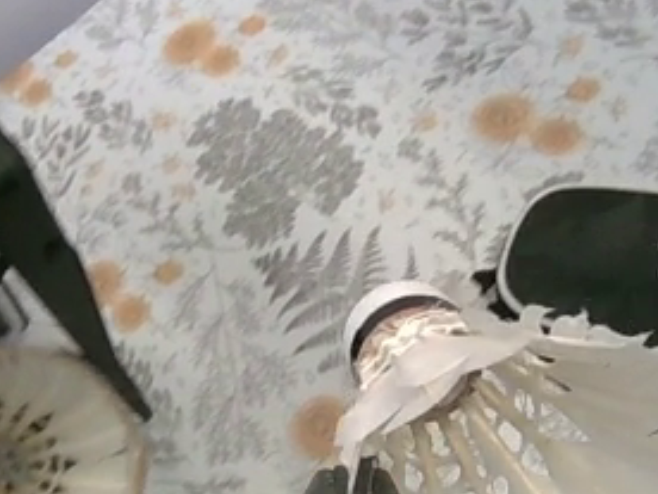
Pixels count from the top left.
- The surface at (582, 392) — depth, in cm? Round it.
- 17 centimetres
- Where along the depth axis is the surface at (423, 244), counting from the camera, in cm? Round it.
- 60 centimetres
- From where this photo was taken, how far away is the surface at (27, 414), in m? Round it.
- 0.25 metres
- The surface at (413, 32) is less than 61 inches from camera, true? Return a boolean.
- True
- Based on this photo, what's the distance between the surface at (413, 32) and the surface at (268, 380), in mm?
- 281 millimetres
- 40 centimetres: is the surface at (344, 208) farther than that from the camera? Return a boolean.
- True
